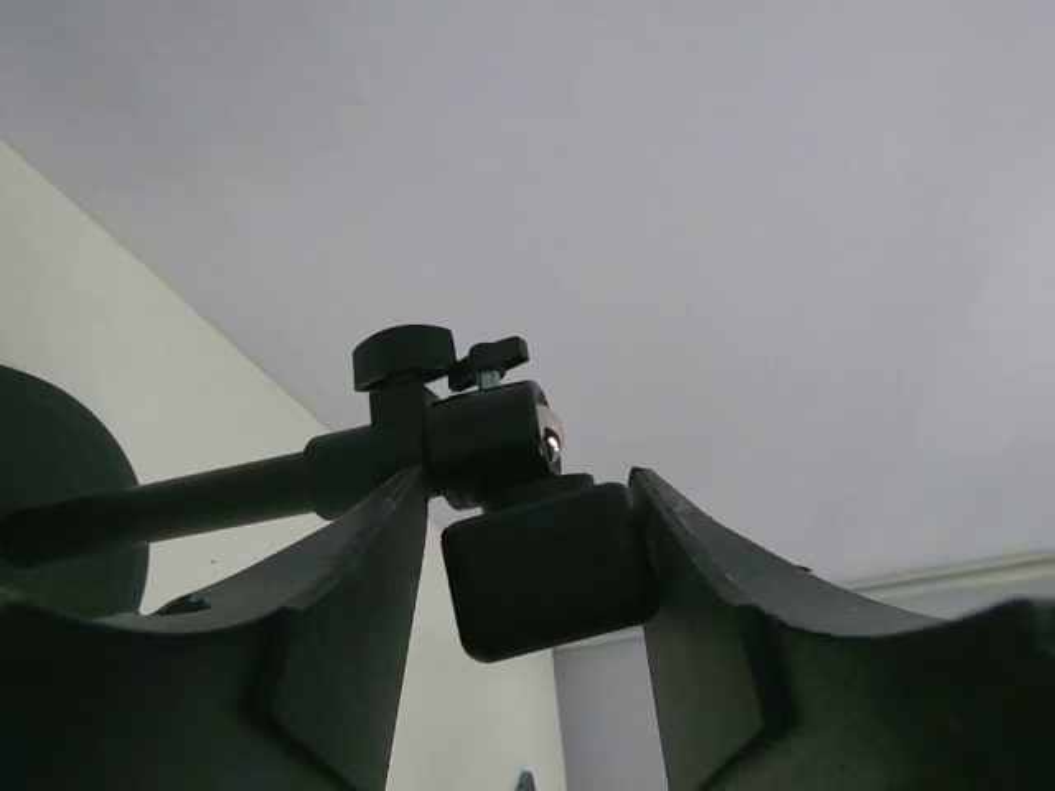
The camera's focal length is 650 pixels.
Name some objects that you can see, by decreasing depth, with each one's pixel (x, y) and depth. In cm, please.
black round disc: [51, 447], 20.7 cm
black round disc: [412, 353], 16.0 cm

